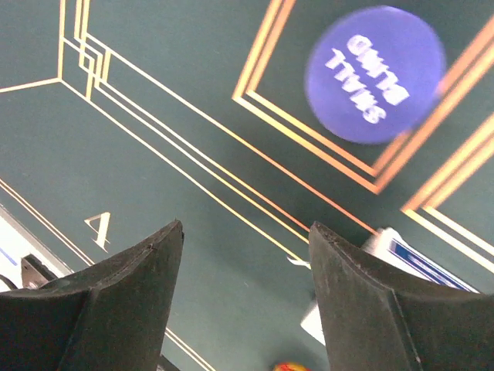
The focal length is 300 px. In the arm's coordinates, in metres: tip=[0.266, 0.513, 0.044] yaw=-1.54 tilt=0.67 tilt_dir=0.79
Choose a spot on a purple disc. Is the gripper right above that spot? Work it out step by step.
Purple disc: pixel (376, 73)
Where the gripper would land: (261, 213)
Error right in the picture ≈ 0.048 m
Error up in the picture ≈ 0.073 m
Picture right, in the arm's axes = (cos(yaw), sin(yaw)) = (cos(-1.54), sin(-1.54)) = (0.031, -1.000)
Picture up, in the arm's axes = (-sin(yaw), cos(yaw)) = (1.000, 0.031)
Move = error right * picture right + error up * picture up = 0.048 * (0.031, -1.000) + 0.073 * (1.000, 0.031) = (0.074, -0.046) m
Goal = tip + move = (0.266, 0.513) + (0.074, -0.046) = (0.340, 0.467) m
Length of the move = sqrt(0.074^2 + (-0.046)^2) = 0.087 m
Lined up (within 0.02 m)? 0.087 >= 0.02, so no
